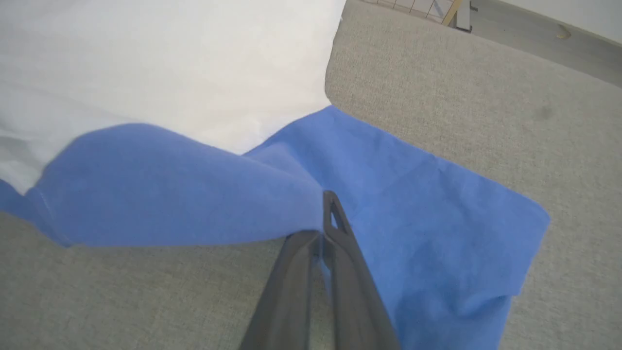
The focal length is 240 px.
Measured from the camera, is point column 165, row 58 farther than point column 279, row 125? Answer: Yep
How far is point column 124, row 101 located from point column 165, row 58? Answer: About 5.1 centimetres
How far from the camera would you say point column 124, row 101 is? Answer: About 17.5 centimetres
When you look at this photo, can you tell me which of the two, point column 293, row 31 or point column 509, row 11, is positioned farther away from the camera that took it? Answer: Point column 509, row 11
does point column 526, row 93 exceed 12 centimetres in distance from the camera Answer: Yep
